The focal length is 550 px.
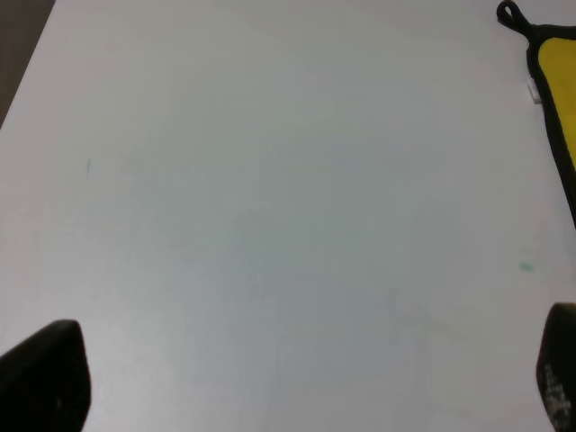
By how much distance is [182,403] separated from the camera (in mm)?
346

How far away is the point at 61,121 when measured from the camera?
0.471 meters

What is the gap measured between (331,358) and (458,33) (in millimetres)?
347

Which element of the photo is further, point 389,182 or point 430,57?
point 430,57

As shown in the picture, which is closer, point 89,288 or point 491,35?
point 89,288

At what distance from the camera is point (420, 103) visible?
0.486 m

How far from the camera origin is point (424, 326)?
37.5cm

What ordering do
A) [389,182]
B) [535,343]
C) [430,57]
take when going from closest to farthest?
[535,343] < [389,182] < [430,57]

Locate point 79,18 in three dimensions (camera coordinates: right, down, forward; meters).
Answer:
(-0.204, -0.191, 0.544)

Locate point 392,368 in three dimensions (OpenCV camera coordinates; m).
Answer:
(0.069, 0.102, 0.359)

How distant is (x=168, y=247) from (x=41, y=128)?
0.166 metres

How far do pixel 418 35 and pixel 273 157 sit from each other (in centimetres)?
20.4

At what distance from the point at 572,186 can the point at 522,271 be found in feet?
0.285

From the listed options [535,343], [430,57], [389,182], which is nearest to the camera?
[535,343]

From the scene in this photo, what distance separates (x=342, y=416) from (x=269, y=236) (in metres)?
0.137

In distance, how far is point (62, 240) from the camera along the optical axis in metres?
0.407

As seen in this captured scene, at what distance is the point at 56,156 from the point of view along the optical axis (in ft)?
1.478

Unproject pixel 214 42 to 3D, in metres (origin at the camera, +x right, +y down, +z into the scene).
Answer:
(-0.069, -0.162, 0.524)

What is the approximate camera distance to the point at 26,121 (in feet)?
1.545

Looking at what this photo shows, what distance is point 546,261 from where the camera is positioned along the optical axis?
402mm

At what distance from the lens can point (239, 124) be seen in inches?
18.47

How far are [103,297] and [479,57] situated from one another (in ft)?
1.287
